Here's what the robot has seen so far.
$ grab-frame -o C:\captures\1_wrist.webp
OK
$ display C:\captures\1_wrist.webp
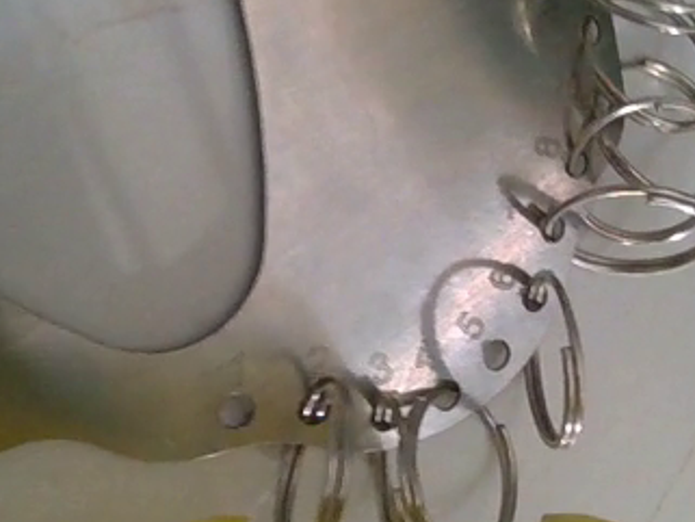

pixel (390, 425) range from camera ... 11.0 cm
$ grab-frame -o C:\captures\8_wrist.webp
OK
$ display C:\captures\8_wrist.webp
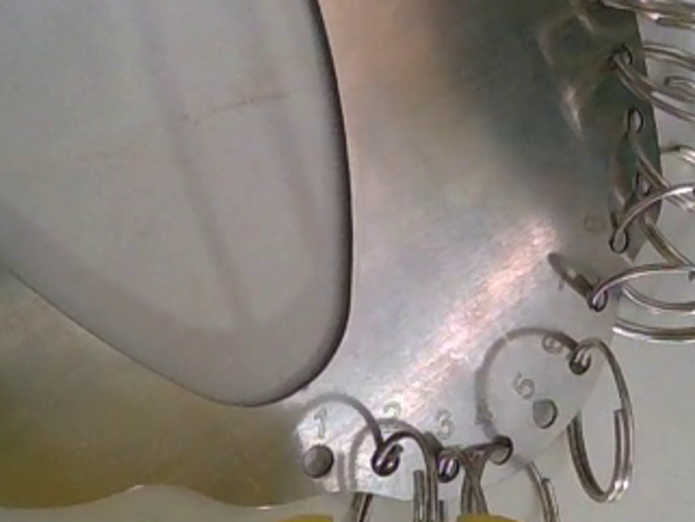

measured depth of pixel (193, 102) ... 10.0 cm
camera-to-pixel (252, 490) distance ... 10.6 cm
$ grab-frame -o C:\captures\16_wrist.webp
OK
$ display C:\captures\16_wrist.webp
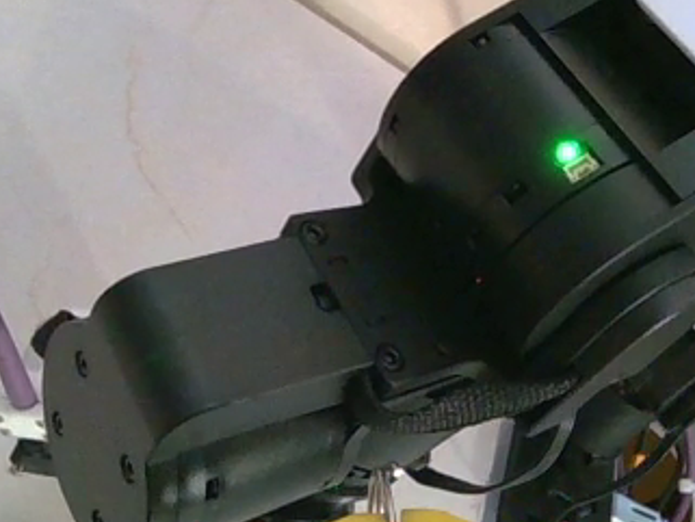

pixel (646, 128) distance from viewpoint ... 17.8 cm
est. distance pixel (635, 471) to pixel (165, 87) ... 39.8 cm
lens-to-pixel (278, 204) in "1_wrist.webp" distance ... 10.1 cm
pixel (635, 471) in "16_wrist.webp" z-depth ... 53.6 cm
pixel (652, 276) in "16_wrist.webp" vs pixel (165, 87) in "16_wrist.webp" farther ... Pixel (165, 87) in "16_wrist.webp"
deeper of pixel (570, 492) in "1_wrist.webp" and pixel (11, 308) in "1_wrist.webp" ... Pixel (570, 492) in "1_wrist.webp"
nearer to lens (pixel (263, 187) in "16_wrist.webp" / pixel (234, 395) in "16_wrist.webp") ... Pixel (234, 395) in "16_wrist.webp"
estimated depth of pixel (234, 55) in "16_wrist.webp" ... 64.3 cm
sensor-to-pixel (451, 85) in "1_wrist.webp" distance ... 11.0 cm
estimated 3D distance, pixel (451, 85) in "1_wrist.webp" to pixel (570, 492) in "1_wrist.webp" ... 6.3 cm
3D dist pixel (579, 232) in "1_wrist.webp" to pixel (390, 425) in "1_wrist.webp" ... 3.9 cm
